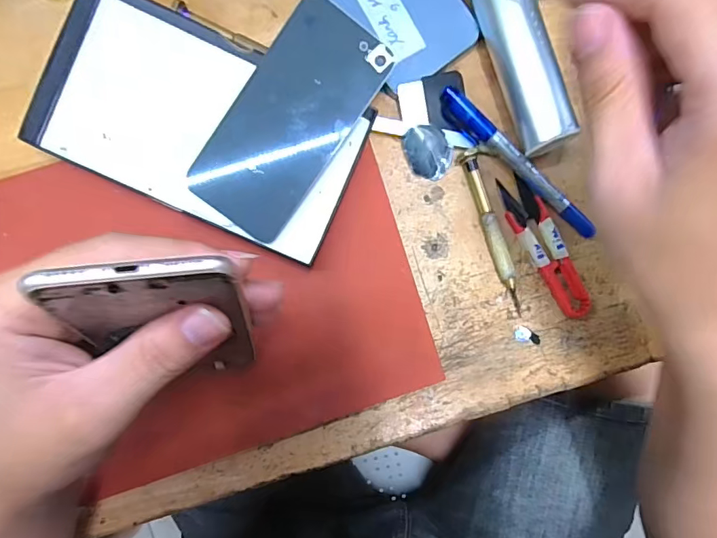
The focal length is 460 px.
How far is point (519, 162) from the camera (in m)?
0.285
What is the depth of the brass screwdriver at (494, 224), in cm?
29.8
